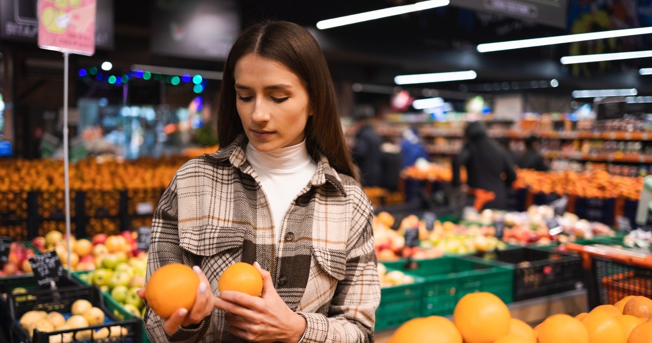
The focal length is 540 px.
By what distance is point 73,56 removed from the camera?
700 cm

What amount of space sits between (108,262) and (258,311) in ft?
7.14

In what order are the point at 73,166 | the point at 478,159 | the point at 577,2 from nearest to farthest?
the point at 73,166, the point at 577,2, the point at 478,159

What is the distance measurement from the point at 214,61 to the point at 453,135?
740 centimetres

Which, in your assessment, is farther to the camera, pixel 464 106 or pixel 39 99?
pixel 464 106

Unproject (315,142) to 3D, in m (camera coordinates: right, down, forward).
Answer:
(-0.03, -0.08, 1.56)

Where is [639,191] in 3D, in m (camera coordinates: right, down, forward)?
(4.15, 0.26, 7.17)

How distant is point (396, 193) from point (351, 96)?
20.3 ft

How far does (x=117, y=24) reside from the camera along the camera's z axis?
855 cm

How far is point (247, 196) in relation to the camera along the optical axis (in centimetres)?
143

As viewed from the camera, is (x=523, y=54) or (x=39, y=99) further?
(x=523, y=54)

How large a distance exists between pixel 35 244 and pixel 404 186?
8.97 meters

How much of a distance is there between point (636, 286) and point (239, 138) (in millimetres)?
1864

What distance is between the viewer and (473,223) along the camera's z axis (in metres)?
5.18

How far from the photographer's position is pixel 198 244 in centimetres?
133

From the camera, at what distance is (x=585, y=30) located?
5.94 m

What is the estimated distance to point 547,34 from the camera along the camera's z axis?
7863 mm

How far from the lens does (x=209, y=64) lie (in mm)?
13938

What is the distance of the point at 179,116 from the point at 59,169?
15872 millimetres

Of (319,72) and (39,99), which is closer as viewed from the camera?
(319,72)

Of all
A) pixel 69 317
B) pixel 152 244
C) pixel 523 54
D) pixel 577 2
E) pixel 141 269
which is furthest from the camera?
pixel 523 54

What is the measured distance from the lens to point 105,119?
16.6 m

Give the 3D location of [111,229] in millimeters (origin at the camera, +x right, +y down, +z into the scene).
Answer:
(-1652, 449, 4164)
